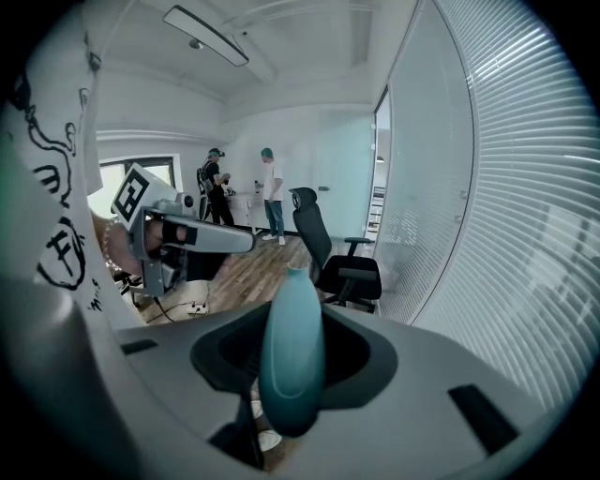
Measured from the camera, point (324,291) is 1.06 metres away.
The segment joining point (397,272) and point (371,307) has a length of 0.49 metres.
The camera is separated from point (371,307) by 1.22 metres.
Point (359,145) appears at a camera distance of 2.03 metres.
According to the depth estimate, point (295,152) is 2.36 metres from the camera.
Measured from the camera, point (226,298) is 1.40 metres away.
